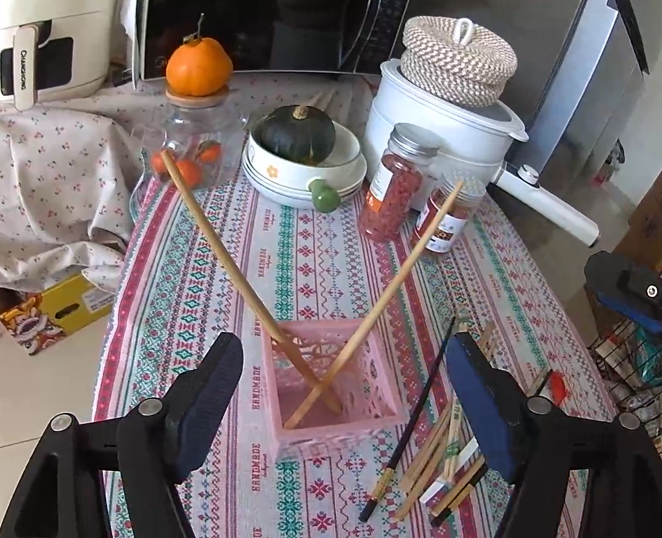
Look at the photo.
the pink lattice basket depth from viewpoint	173 mm
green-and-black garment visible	NO
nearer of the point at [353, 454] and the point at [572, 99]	the point at [353, 454]
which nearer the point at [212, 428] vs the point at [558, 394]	the point at [212, 428]
